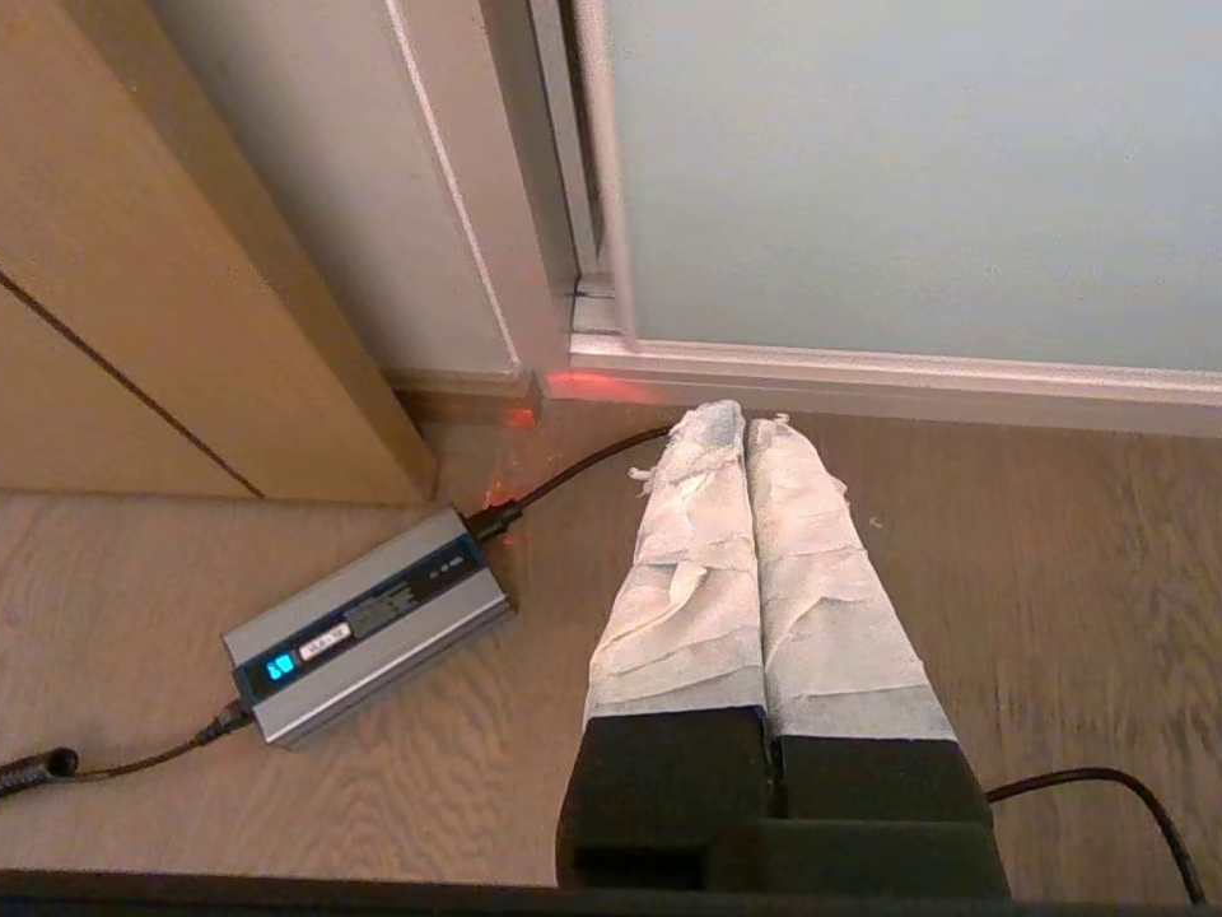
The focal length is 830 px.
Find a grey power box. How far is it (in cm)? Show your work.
Position in the image: (335, 645)
Opposite edges: (242, 698), (484, 560)
Span in pixels = √((484 - 242)² + (698 - 560)²) = 279 px
Actual span ≈ 21.2 cm
Depth = focal length × actual span / span in pixels = 830 × 21.2 / 279 = 63.1 cm
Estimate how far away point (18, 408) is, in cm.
60.3
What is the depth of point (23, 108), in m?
0.350
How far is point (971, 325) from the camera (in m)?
0.686
